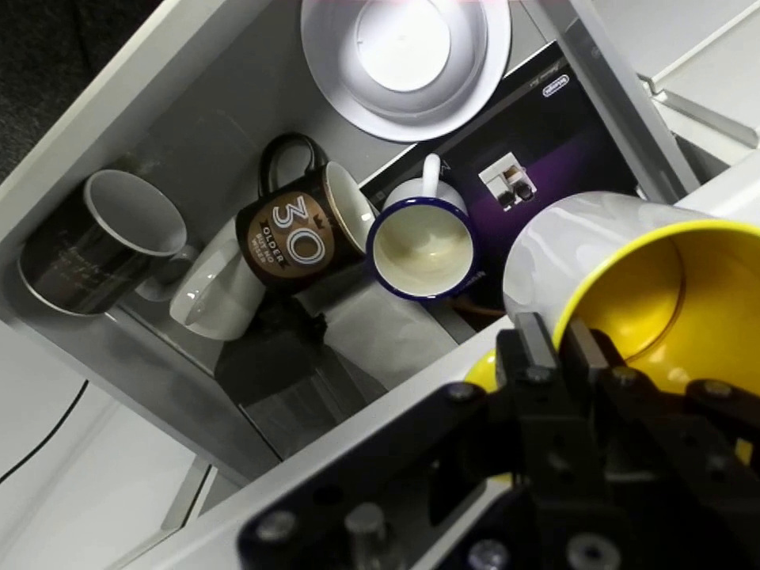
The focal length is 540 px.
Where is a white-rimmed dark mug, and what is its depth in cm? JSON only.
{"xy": [112, 234], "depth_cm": 42.2}
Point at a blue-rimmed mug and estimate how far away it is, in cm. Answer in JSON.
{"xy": [422, 248], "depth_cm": 52.2}
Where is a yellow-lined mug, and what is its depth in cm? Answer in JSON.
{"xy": [707, 299], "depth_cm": 21.0}
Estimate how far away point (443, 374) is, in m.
0.38
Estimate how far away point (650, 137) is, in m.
0.42
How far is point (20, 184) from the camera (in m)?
0.36
